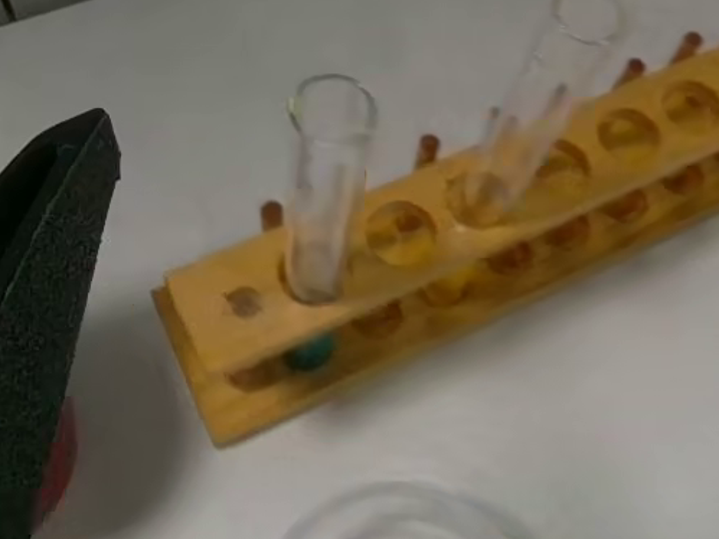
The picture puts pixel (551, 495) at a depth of 0.351 meters.
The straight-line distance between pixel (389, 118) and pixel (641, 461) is 0.179 meters.
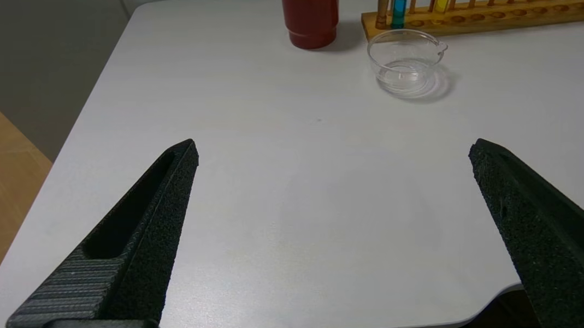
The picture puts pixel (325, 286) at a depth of 0.281 meters.
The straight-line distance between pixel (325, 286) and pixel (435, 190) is 0.137 meters.
